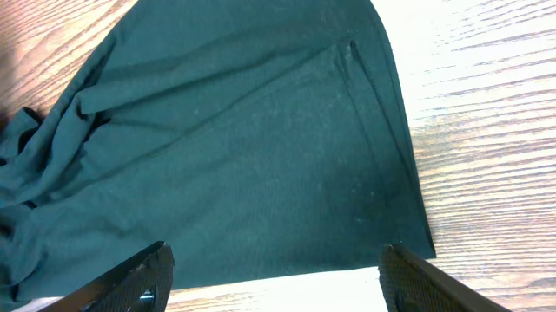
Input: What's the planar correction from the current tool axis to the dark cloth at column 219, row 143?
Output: The gripper should go 52 mm left and 25 mm down.
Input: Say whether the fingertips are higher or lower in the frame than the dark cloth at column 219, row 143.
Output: The fingertips are lower in the frame.
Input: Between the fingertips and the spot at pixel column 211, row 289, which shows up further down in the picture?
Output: The spot at pixel column 211, row 289 is further down in the picture.
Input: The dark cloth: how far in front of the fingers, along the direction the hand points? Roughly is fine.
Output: 164 mm from the fingertips.
